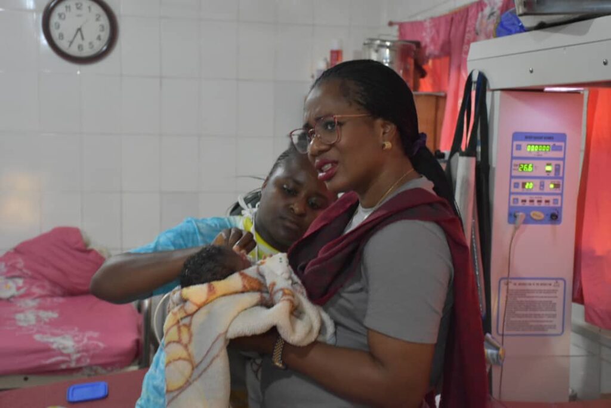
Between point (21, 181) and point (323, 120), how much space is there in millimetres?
2890

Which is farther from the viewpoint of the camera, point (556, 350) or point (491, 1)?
point (491, 1)

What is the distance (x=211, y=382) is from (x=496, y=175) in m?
1.07

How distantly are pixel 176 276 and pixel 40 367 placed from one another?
167 centimetres

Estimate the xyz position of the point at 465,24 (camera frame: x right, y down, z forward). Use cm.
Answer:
(70, -79, 275)

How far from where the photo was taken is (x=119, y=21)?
3455 mm

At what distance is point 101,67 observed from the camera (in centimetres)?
346

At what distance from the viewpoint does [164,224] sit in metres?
3.62

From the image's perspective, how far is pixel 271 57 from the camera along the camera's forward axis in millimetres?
3684

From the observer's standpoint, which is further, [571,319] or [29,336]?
[29,336]

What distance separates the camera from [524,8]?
1.41 meters

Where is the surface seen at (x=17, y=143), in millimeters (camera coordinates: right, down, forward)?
(-1582, -331, 3424)

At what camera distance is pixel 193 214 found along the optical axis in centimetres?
365

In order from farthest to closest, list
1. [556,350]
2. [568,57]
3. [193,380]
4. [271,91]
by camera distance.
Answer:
[271,91] → [556,350] → [568,57] → [193,380]

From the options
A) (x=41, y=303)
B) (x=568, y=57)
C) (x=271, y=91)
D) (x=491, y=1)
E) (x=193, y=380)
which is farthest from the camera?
(x=271, y=91)

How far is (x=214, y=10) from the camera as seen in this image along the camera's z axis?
3576mm

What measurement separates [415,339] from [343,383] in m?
0.13

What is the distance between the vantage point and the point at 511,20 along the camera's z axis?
1757mm

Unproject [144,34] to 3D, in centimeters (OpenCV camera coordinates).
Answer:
(-90, -95, 349)

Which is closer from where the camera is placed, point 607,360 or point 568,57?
point 568,57

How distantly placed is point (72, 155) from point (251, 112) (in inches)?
40.9

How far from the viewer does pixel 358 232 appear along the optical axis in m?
0.99

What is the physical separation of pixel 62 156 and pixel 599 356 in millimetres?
2828
